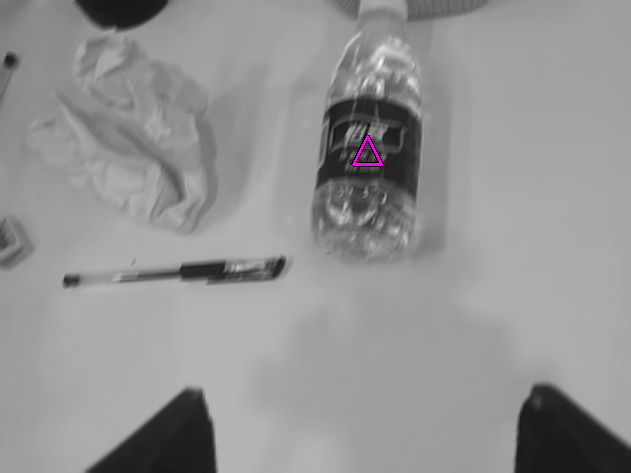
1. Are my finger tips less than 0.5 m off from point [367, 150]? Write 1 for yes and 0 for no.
1
